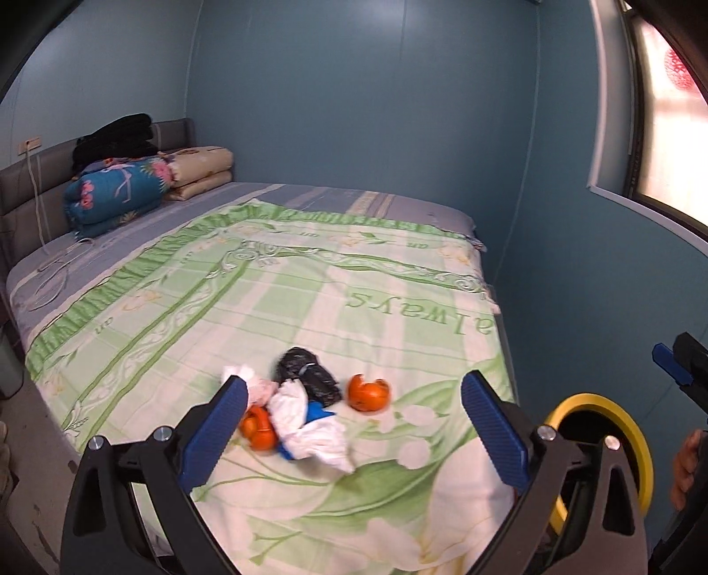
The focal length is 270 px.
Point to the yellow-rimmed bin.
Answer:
(619, 424)

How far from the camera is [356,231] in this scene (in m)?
0.904

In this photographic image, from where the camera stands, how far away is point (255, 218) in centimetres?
102.7

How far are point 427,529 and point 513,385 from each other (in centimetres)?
100.3

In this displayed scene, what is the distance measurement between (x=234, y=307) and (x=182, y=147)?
2.132 metres

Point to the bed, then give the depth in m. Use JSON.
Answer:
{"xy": [309, 288], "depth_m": 0.633}

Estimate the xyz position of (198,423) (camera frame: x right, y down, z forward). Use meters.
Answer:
(-0.052, 0.041, 0.074)

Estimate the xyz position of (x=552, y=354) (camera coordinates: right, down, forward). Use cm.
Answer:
(71.3, 19.3, 77.6)

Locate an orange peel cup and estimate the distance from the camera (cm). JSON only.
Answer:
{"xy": [368, 394], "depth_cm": 36.2}

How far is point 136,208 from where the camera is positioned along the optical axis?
1079 millimetres

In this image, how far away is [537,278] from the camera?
3.388ft

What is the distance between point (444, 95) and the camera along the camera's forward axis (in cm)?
121.4

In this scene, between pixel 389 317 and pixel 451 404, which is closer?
pixel 451 404

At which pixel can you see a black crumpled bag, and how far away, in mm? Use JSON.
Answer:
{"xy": [309, 375], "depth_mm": 382}

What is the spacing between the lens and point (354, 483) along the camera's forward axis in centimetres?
27.4

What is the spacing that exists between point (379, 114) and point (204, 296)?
1.497 metres

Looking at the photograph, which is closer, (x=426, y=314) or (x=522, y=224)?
(x=426, y=314)

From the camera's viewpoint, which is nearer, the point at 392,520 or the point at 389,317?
the point at 392,520

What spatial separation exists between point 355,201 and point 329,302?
0.975 m

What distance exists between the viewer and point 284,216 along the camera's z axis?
102.1 cm

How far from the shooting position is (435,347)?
0.491m
